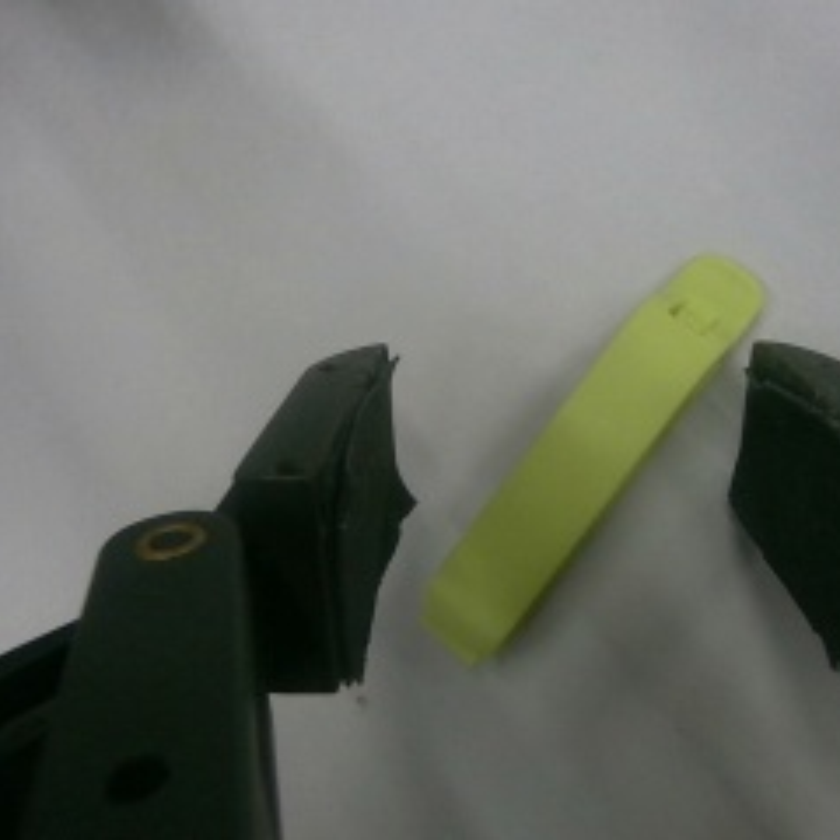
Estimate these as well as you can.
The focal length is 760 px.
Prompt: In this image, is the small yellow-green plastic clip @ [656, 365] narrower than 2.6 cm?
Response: yes

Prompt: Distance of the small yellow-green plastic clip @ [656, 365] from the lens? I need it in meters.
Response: 0.101 m

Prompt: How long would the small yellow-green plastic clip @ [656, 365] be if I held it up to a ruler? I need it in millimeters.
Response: 67 mm

